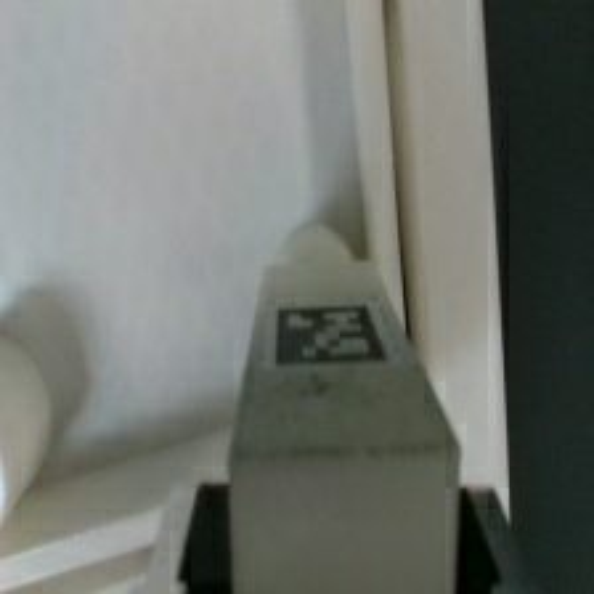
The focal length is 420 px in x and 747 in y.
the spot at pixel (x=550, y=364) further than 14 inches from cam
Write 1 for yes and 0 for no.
0
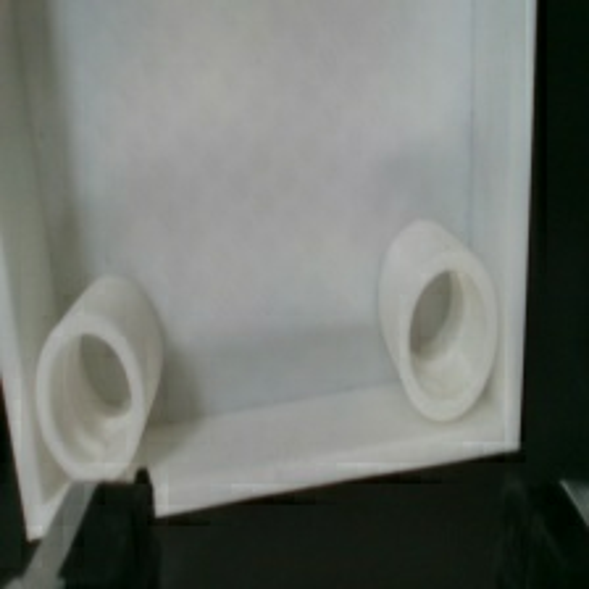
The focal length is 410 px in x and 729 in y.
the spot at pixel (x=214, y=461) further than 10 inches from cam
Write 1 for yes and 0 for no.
0
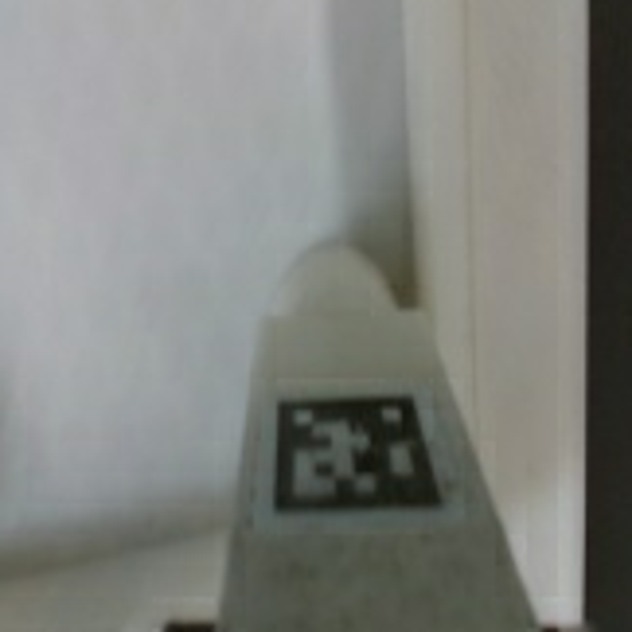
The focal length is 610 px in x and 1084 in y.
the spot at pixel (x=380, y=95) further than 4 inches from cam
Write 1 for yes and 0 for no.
1
